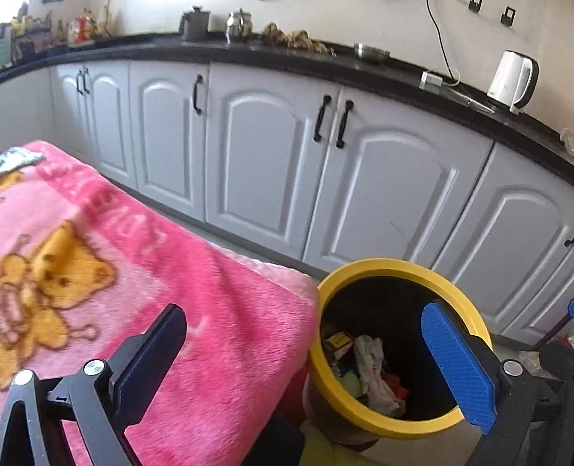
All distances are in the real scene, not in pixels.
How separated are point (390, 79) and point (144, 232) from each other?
1.882 feet

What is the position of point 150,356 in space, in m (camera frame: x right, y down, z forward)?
(-0.044, 0.040, 0.080)

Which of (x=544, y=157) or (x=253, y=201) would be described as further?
(x=253, y=201)

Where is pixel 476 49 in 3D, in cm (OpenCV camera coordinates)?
(73.3, -72.2, 78.3)

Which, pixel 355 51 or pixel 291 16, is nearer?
pixel 355 51

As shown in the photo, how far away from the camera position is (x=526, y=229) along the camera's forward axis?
1.927 ft

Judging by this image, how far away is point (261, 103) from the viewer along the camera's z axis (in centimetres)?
73.4

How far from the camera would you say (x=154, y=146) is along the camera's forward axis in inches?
39.22

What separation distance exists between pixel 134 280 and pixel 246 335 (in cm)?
13.7

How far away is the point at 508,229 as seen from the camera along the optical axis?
61.5 cm

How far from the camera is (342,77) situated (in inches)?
23.49

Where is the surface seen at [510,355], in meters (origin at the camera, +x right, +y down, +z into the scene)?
(0.839, 0.473, 0.781)

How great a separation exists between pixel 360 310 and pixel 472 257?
1.553 feet

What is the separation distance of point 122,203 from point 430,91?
0.637 metres

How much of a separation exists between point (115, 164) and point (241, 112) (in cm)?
78.8

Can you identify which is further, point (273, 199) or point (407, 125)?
point (273, 199)

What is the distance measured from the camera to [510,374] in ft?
0.184

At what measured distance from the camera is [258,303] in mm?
284

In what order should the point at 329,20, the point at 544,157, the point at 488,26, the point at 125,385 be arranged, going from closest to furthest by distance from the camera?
the point at 125,385 → the point at 544,157 → the point at 488,26 → the point at 329,20

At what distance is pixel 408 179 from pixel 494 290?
1.536 feet

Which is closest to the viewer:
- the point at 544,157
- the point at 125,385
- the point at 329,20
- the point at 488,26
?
the point at 125,385

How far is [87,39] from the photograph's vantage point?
122.0 centimetres

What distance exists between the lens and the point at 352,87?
2.005 feet
